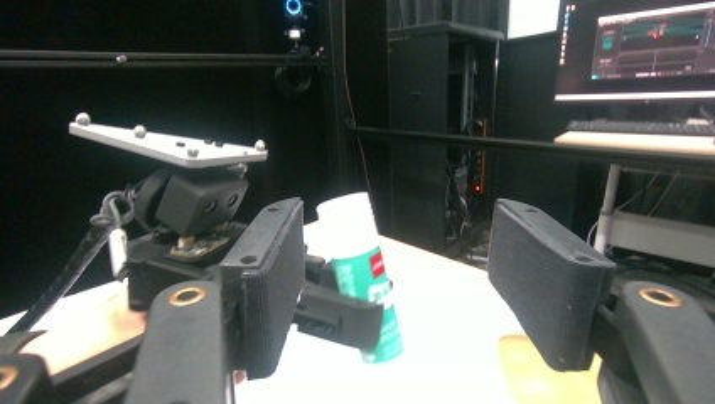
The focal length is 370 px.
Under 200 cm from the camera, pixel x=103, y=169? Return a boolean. true
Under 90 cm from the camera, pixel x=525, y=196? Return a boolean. false
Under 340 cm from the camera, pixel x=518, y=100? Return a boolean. true
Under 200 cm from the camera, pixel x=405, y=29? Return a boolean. true
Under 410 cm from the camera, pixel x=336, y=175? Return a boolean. true
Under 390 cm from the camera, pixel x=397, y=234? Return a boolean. true
